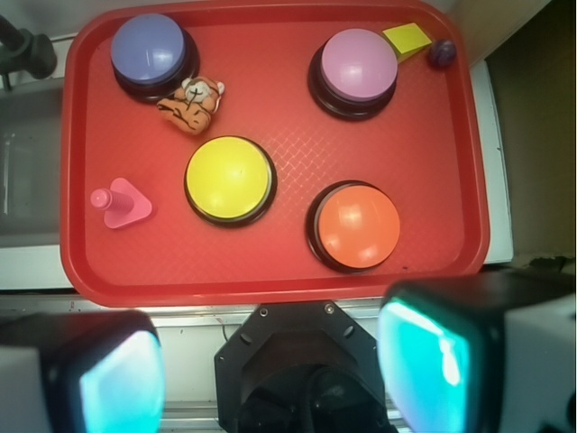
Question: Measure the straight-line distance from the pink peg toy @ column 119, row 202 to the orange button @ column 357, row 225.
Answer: about 0.211 m

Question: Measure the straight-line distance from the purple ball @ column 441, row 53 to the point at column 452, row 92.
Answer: about 0.041 m

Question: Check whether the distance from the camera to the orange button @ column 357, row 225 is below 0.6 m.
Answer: yes

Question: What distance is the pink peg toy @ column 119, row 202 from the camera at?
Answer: about 0.260 m

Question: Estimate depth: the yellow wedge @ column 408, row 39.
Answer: about 0.295 m

